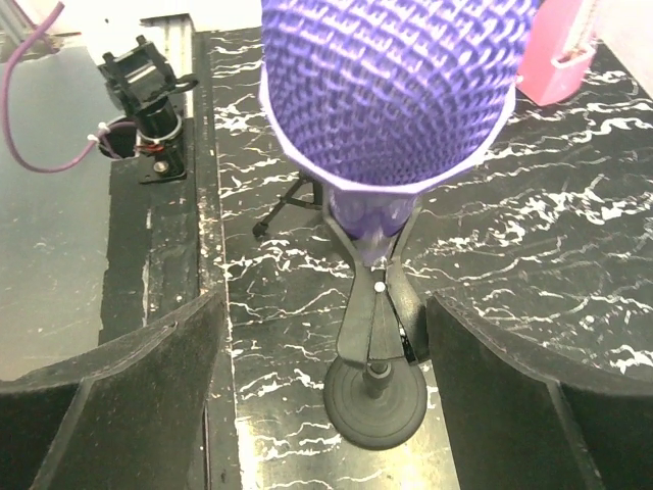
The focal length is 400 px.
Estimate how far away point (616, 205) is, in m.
0.544
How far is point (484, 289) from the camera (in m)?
0.488
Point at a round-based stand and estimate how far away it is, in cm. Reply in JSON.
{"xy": [374, 407], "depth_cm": 42.1}
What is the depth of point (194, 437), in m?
0.119
